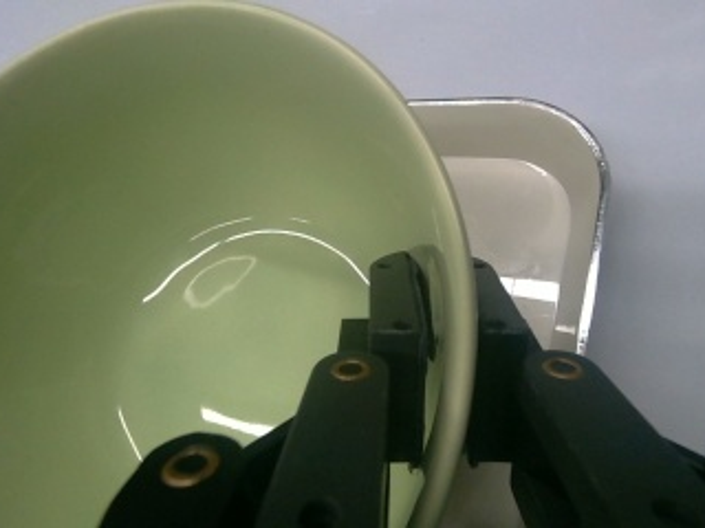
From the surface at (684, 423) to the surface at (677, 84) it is 3.8 in.
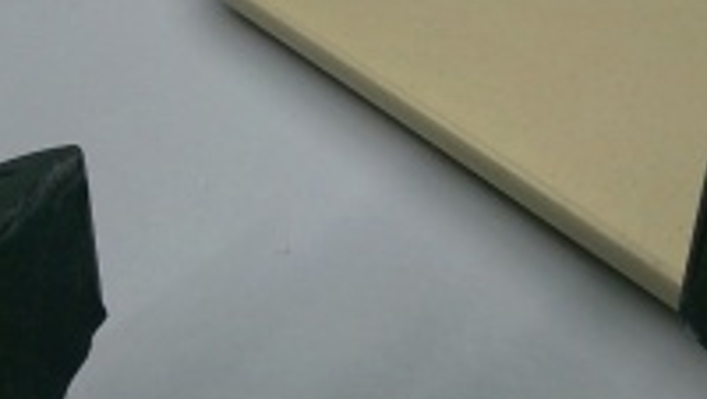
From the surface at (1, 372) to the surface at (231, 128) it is 4.6 in.
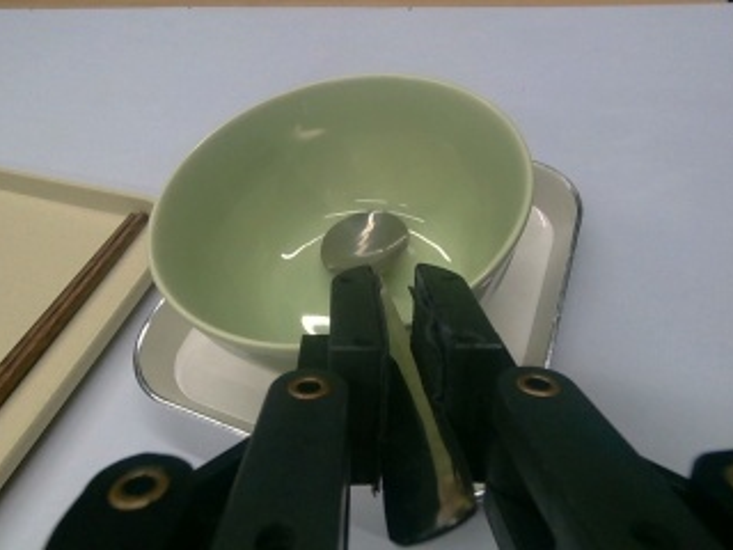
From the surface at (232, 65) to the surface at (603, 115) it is 9.7 in.
